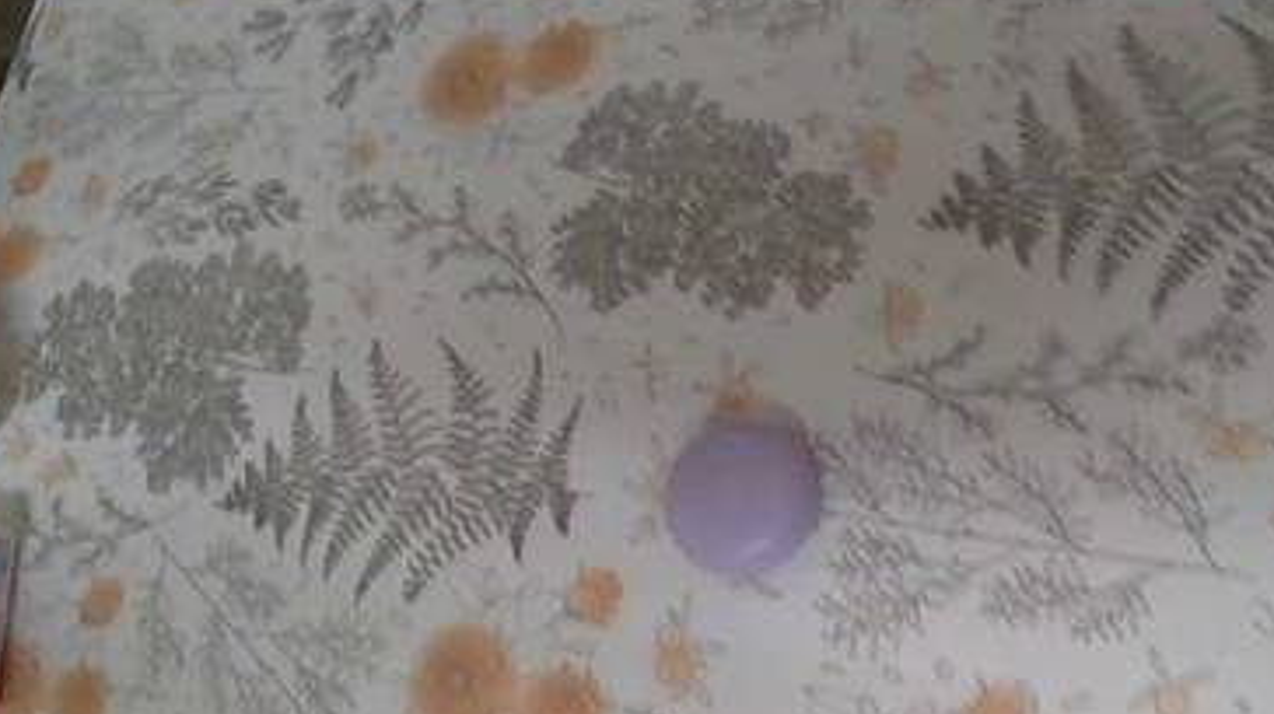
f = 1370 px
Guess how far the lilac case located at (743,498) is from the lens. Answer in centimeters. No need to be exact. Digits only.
42
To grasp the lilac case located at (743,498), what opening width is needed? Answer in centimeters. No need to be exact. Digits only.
5
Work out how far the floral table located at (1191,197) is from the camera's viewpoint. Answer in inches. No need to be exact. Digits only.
16
